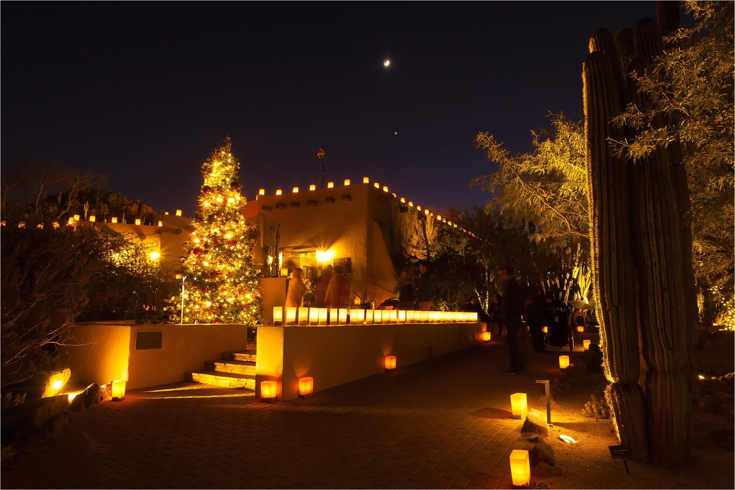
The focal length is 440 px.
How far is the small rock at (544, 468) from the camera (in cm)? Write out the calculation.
Opposite edges: (531, 471), (562, 471)
Actual size: about 25.4 cm
Size in the image = 562 - 531 = 31 px
Distance from the camera = focal length * actual size / size in the image = 440 * 25.4 / 31 = 360.5 cm
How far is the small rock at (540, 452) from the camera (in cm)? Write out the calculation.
Opposite edges: (529, 454), (554, 454)
Actual size: about 21.3 cm
Size in the image = 554 - 529 = 25 px
Distance from the camera = focal length * actual size / size in the image = 440 * 21.3 / 25 = 374.9 cm
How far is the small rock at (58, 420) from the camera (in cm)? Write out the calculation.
Opposite edges: (48, 428), (70, 415)
Actual size: about 27.6 cm
Size in the image = sqrt((70 - 48)^2 + (428 - 415)^2) = 26 px
Distance from the camera = focal length * actual size / size in the image = 440 * 27.6 / 26 = 467.1 cm
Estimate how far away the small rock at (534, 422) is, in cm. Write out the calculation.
Opposite edges: (521, 427), (548, 427)
Actual size: about 28.6 cm
Size in the image = 548 - 521 = 27 px
Distance from the camera = focal length * actual size / size in the image = 440 * 28.6 / 27 = 466.1 cm
